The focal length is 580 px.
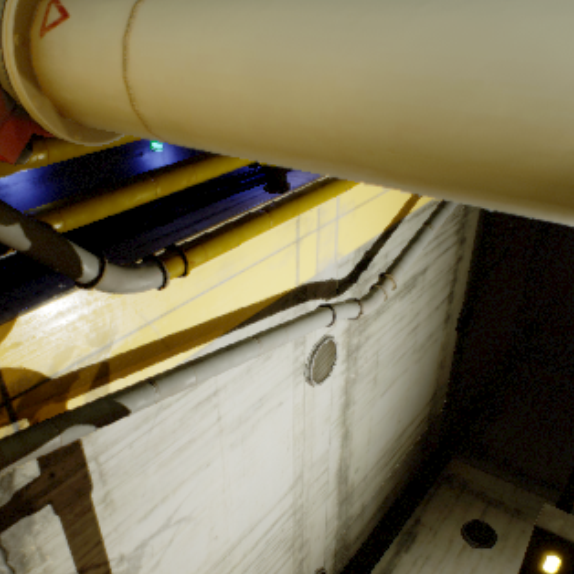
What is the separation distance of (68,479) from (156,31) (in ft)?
15.5

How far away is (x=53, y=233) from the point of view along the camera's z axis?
4.23m

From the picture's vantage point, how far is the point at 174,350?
6132mm

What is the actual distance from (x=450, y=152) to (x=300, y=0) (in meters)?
0.57

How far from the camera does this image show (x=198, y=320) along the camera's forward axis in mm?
6333

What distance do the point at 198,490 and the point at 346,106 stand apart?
6.59 meters

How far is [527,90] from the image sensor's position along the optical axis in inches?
48.3

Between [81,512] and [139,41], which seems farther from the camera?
[81,512]

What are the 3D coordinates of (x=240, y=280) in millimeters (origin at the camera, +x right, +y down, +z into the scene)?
(-541, -35, 6763)

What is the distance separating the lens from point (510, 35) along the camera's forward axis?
125 cm

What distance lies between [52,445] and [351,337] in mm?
5980

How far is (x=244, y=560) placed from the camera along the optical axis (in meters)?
8.71

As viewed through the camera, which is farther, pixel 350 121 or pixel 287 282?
pixel 287 282

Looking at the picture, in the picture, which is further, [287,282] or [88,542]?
[287,282]

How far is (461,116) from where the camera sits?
1.31m

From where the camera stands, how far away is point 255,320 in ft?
23.7

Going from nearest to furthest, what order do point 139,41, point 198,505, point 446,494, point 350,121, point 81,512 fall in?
point 350,121
point 139,41
point 81,512
point 198,505
point 446,494

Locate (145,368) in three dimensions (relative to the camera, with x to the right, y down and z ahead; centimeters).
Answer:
(-144, 85, 584)

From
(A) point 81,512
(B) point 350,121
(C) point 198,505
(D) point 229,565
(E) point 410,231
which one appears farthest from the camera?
(E) point 410,231

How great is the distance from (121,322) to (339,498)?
7.51m

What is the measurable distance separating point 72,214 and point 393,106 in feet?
12.8

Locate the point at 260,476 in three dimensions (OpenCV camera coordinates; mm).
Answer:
(-400, 2838, 8408)

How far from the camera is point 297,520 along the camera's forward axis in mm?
9928
